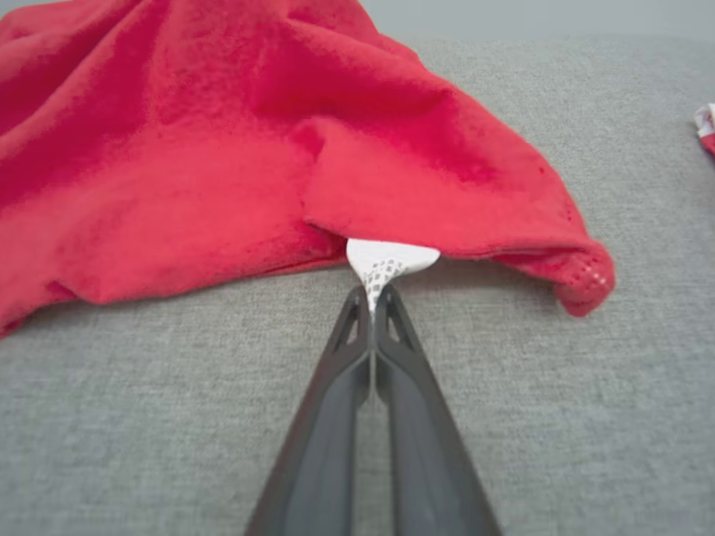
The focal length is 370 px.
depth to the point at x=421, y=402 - 6.6cm.
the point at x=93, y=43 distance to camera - 14.5cm.
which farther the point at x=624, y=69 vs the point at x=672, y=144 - The point at x=624, y=69.
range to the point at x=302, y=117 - 14.9cm.
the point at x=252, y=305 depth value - 11.8cm.
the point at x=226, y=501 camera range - 8.8cm.
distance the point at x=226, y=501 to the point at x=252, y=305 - 5.4cm.
